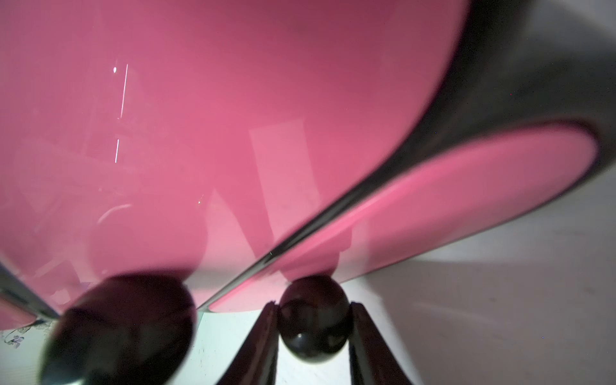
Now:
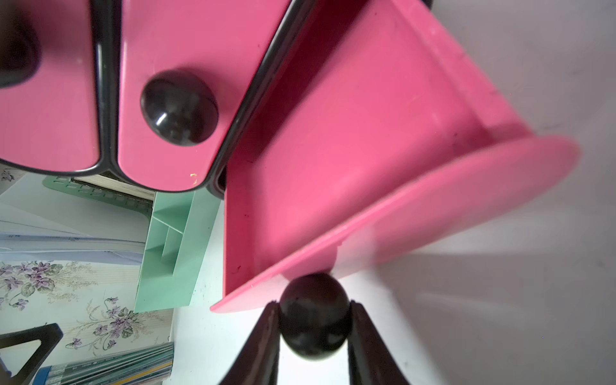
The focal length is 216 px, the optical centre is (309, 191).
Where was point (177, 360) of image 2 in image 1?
out of view
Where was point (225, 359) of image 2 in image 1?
out of view
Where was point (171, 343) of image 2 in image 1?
out of view
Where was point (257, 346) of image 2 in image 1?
on the gripper
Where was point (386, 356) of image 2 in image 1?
on the gripper
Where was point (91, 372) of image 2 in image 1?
out of view
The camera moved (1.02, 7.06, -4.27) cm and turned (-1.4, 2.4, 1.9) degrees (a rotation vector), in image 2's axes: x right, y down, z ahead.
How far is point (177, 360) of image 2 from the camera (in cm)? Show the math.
Match in image 1: out of view, so can't triangulate
Depth by eye ≈ 43.6 cm
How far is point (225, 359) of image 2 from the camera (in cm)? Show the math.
Match in image 1: out of view, so can't triangulate
Depth by eye ≈ 25.1 cm
